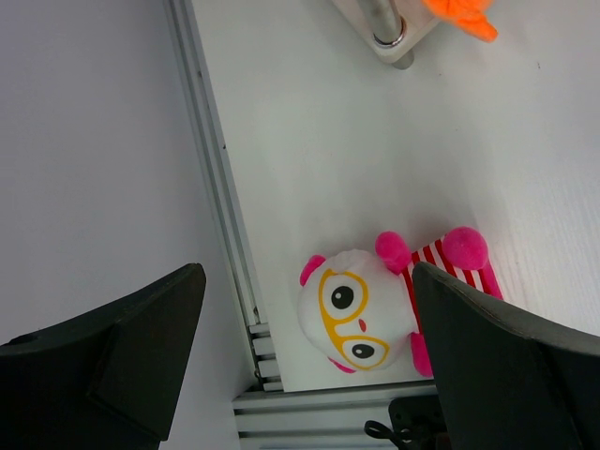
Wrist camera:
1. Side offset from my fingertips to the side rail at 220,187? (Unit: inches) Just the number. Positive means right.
-4.7
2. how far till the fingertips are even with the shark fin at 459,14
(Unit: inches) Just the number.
8.6
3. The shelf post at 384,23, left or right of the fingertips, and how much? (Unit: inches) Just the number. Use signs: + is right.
2.4
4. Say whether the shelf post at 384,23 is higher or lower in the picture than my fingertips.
higher
